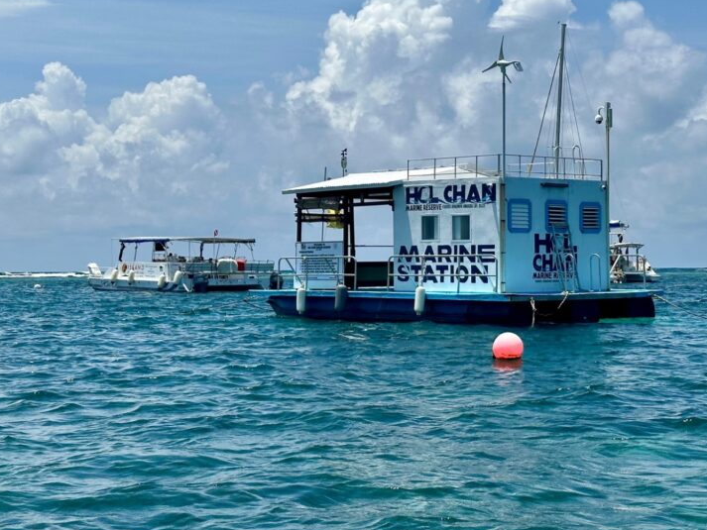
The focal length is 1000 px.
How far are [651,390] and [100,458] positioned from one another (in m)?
10.3

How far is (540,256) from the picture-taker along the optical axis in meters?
30.8

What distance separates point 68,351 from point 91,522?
19541 millimetres

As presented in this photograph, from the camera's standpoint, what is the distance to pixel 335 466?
1215 cm

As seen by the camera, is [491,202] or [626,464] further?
[491,202]

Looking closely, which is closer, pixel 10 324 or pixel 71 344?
pixel 71 344

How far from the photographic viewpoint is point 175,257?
67.5 metres

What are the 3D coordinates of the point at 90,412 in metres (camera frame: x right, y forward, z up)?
(-4.42, 16.79, -2.48)

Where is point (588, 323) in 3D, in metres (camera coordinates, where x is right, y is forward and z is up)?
(7.31, 31.33, -1.82)

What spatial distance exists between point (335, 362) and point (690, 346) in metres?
10.6

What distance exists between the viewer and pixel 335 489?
1102cm

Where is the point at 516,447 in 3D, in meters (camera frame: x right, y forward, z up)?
(2.12, 13.16, -2.38)

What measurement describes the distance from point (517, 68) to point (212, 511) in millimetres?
24465

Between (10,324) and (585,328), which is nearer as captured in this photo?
(585,328)

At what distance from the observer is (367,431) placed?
569 inches

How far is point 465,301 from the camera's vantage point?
29572mm

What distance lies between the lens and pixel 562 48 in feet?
159

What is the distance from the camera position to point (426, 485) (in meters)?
11.1

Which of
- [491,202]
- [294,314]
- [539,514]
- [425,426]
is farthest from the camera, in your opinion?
[294,314]

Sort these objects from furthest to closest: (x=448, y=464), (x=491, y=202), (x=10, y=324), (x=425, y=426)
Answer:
(x=10, y=324) > (x=491, y=202) > (x=425, y=426) > (x=448, y=464)

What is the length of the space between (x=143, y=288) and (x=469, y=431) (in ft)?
186

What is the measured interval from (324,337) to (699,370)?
1120cm

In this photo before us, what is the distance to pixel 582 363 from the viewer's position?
22450 millimetres
